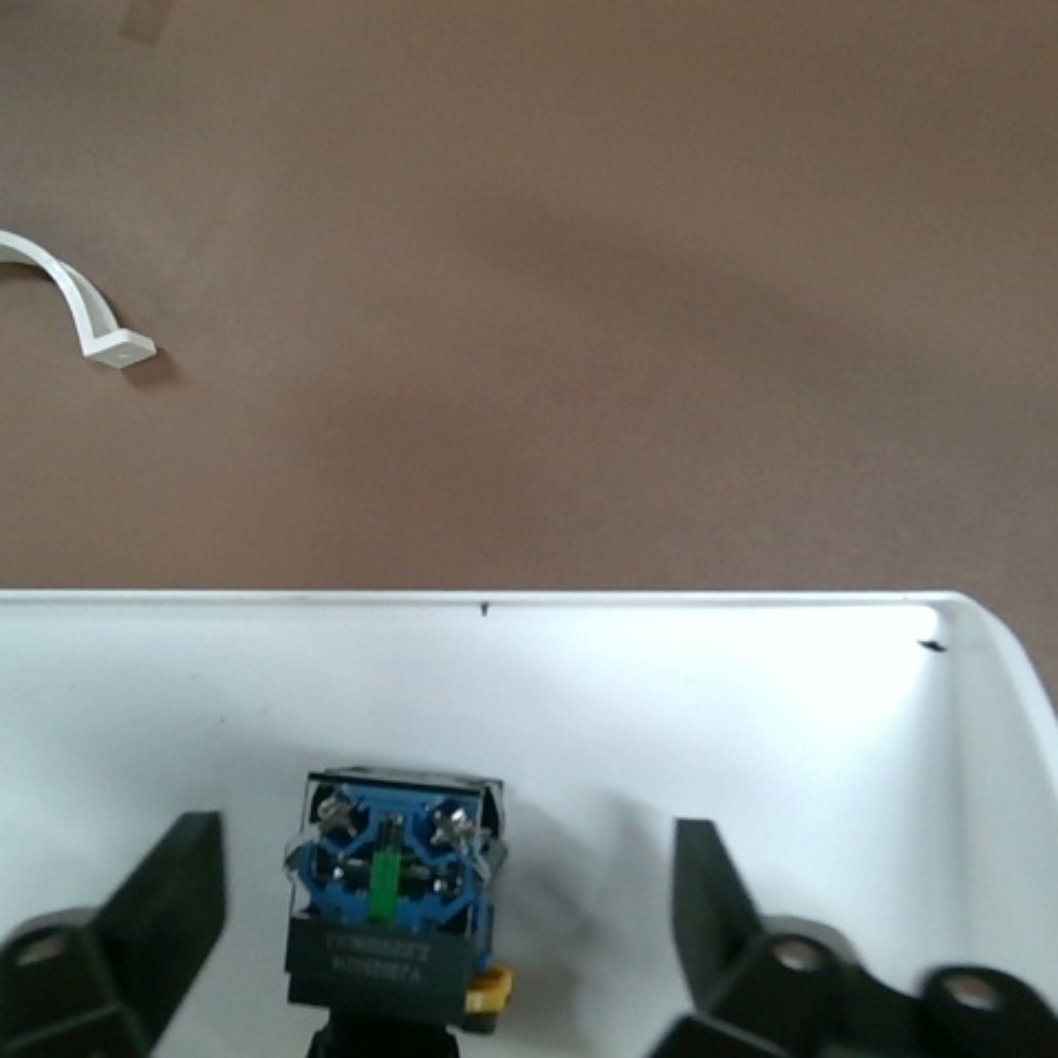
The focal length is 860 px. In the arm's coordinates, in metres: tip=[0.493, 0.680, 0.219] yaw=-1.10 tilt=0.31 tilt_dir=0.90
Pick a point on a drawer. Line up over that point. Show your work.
Drawer: pixel (25, 730)
Going straight down, the gripper lands at: (456, 842)
Offset right in the picture ~ -0.109 m
Offset up in the picture ~ 0.020 m
Picture right, in the arm's axes = (cos(yaw), sin(yaw)) = (cos(-1.10), sin(-1.10)) = (0.454, -0.891)
Picture up, in the arm's axes = (-sin(yaw), cos(yaw)) = (0.891, 0.454)
Move = offset right * picture right + offset up * picture up = -0.109 * (0.454, -0.891) + 0.020 * (0.891, 0.454) = (-0.032, 0.106) m
New position = tip + move = (0.493, 0.680) + (-0.032, 0.106) = (0.461, 0.786) m
Length of the move = sqrt((-0.032)**2 + 0.106**2) = 0.111 m
Lined up before the move (within 0.02 m)? 0.111 >= 0.02, so no
